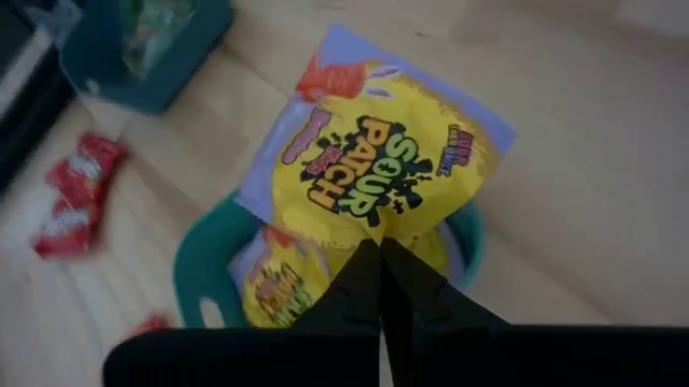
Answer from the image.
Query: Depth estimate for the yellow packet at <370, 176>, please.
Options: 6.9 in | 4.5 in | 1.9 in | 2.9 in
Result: 4.5 in
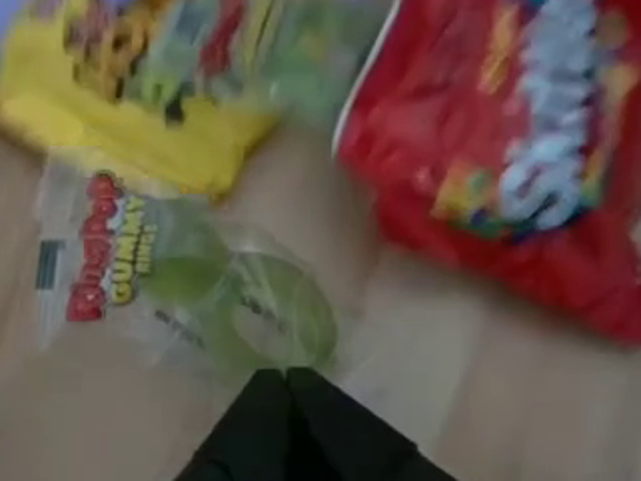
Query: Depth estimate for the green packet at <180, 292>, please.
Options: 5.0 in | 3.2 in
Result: 5.0 in
